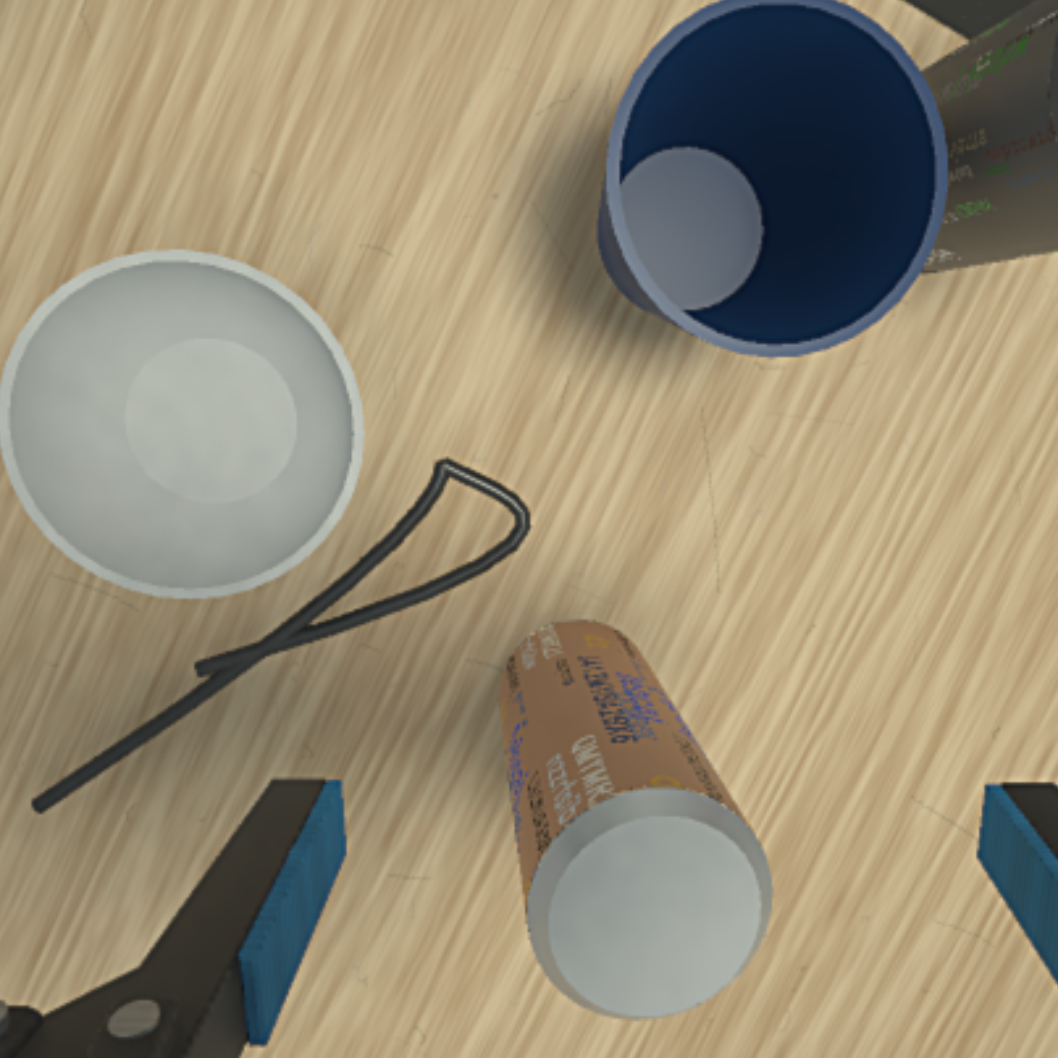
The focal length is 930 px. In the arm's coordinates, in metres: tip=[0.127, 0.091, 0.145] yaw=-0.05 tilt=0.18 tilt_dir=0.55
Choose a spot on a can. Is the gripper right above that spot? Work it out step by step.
Can: pixel (623, 830)
Spot straight below the gripper: (545, 558)
Gap right in the image: about 0.003 m
Gap up in the image: about -0.027 m
Image right, in the arm's axes = (cos(yaw), sin(yaw)) = (cos(-0.05), sin(-0.05)) = (0.999, -0.050)
Image up, in the arm's axes = (-sin(yaw), cos(yaw)) = (0.050, 0.999)
Move = gap right * image right + gap up * image up = 0.003 * (0.999, -0.050) + (-0.027) * (0.050, 0.999) = (0.002, -0.027) m
Target = tip + move = (0.127, 0.091) + (0.002, -0.027) = (0.129, 0.064) m
Length of the move = sqrt(0.002^2 + (-0.027)^2) = 0.027 m
Lined up (within 0.02 m)? 0.027 >= 0.02, so no
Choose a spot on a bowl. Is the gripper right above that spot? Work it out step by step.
Bowl: pixel (179, 423)
Spot straight below the gripper: (545, 558)
Gap right in the image: about -0.113 m
Gap up in the image: about 0.046 m
Image right, in the arm's axes = (cos(yaw), sin(yaw)) = (cos(-0.05), sin(-0.05)) = (0.999, -0.050)
Image up, in the arm's axes = (-sin(yaw), cos(yaw)) = (0.050, 0.999)
Move = gap right * image right + gap up * image up = -0.113 * (0.999, -0.050) + 0.046 * (0.050, 0.999) = (-0.111, 0.052) m
Target = tip + move = (0.127, 0.091) + (-0.111, 0.052) = (0.016, 0.143) m
Length of the move = sqrt((-0.111)^2 + 0.052^2) = 0.123 m
Lined up (within 0.02 m)? 0.123 >= 0.02, so no
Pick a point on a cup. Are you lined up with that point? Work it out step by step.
Cup: pixel (773, 174)
Spot straight below the gripper: (545, 558)
Gap right in the image: about 0.070 m
Gap up in the image: about 0.124 m
Image right, in the arm's axes = (cos(yaw), sin(yaw)) = (cos(-0.05), sin(-0.05)) = (0.999, -0.050)
Image up, in the arm's axes = (-sin(yaw), cos(yaw)) = (0.050, 0.999)
Move = gap right * image right + gap up * image up = 0.070 * (0.999, -0.050) + 0.124 * (0.050, 0.999) = (0.076, 0.120) m
Target = tip + move = (0.127, 0.091) + (0.076, 0.120) = (0.203, 0.211) m
Length of the move = sqrt(0.076^2 + 0.120^2) = 0.142 m
Lined up (within 0.02 m)? 0.142 >= 0.02, so no
